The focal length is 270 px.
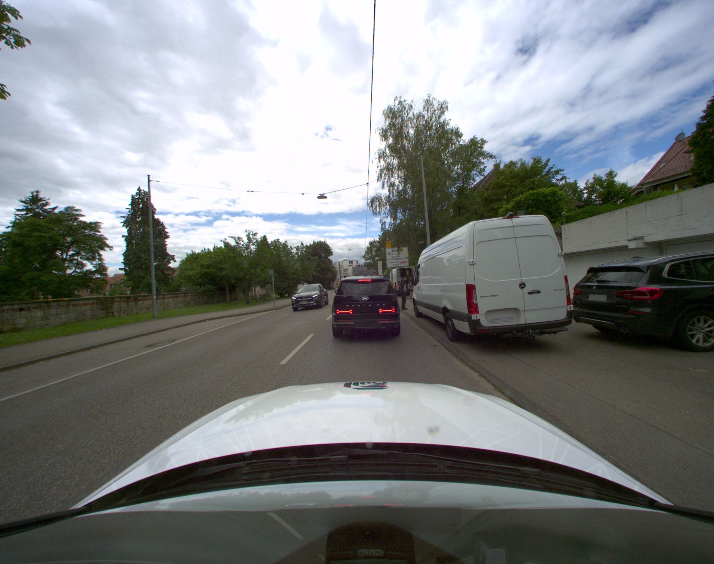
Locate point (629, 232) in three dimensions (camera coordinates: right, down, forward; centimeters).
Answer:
(926, -166, 926)

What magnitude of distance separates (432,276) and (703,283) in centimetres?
494

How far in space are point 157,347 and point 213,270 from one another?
18.9m

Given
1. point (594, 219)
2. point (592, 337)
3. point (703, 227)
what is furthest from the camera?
point (594, 219)

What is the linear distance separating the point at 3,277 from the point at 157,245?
16.8 metres

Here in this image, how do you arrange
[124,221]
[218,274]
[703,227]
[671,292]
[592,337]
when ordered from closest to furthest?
1. [671,292]
2. [592,337]
3. [703,227]
4. [218,274]
5. [124,221]

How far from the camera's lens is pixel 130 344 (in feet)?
29.2

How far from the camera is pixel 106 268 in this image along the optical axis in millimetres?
45154

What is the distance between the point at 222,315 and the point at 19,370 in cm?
998

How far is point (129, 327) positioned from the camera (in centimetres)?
1242

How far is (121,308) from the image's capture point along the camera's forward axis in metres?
17.0

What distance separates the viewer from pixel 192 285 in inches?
1129

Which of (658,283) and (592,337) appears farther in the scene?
(592,337)

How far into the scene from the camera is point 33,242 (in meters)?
33.2

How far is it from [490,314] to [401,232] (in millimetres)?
18861

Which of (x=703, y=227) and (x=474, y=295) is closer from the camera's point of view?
(x=474, y=295)

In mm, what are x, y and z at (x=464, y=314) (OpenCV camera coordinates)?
(2075, 681, 5396)

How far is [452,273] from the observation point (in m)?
5.95

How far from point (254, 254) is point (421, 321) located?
20.2 metres

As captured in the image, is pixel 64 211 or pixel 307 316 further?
pixel 64 211

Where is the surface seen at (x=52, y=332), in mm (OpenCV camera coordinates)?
(-12972, 2154, 11188)

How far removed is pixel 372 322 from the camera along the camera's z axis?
21.9ft

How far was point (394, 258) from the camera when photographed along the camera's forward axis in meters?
24.2
